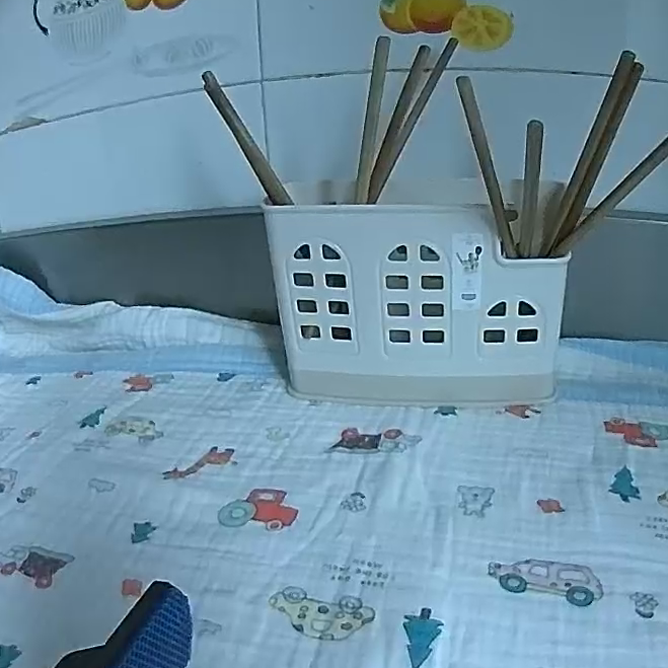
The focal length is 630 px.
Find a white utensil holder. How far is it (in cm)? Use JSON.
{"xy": [398, 299], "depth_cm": 38.9}
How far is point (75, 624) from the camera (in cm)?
26.6
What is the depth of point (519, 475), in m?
0.362
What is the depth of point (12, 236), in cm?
51.8
